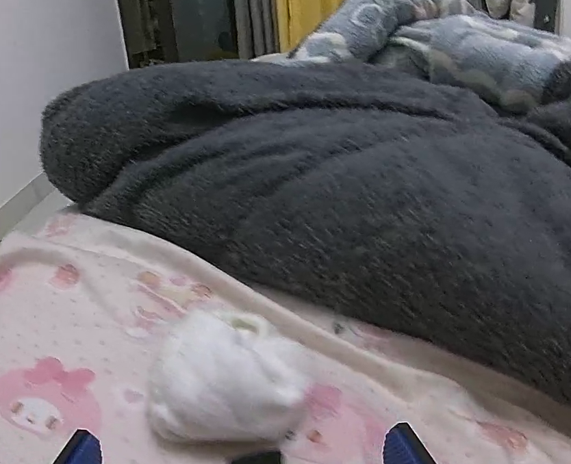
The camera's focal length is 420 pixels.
- How much farther away does the point at [85, 230] sit than the point at [483, 345]? Give it in centimeters.
- Close to 12.7 centimeters.
- I want to know how far the point at [521, 313] is from the camera. Give it in centimeters.
- About 15.9 centimeters.
- Pick the farther one: the point at [516, 235] or the point at [209, 94].
- It's the point at [209, 94].
- Determine whether the point at [307, 404] is positioned at a distance of less than 12 centimeters from the camera.
- No
- Camera distance of the point at [5, 385]? Give it in centimeters.
- 17.2 centimeters or so.
